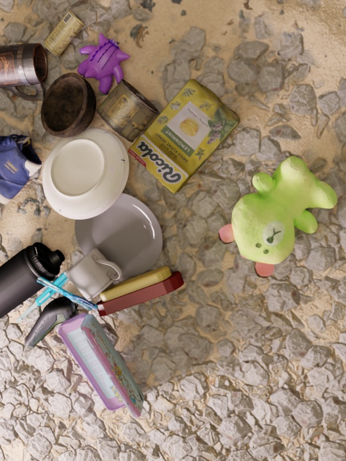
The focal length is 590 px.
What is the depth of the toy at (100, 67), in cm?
108.2
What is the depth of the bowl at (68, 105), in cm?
110.2
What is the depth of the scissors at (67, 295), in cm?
110.0
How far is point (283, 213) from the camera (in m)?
0.967
